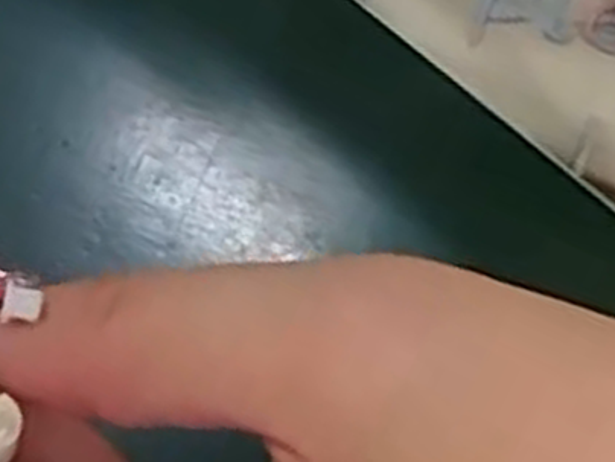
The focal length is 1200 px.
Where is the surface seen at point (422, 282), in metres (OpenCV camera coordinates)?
(0.012, 0.006, 0.129)

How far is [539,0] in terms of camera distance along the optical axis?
27.9 cm

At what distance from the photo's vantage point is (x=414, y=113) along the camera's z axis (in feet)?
1.114

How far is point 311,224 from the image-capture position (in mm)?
328

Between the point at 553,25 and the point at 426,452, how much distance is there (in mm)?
182

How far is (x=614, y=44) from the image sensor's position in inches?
11.05

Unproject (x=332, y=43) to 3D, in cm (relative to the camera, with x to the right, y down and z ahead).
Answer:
(0.6, -5.0, 33.3)

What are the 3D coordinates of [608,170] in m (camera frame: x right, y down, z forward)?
(0.072, -0.014, 0.297)

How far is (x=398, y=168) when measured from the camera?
33.7 cm

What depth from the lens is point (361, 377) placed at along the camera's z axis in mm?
124

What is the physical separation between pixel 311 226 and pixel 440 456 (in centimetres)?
21.1

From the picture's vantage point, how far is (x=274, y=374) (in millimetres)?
129

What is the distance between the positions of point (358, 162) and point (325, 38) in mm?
34

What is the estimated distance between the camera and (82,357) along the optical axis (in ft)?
0.447

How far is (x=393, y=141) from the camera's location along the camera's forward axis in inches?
13.28
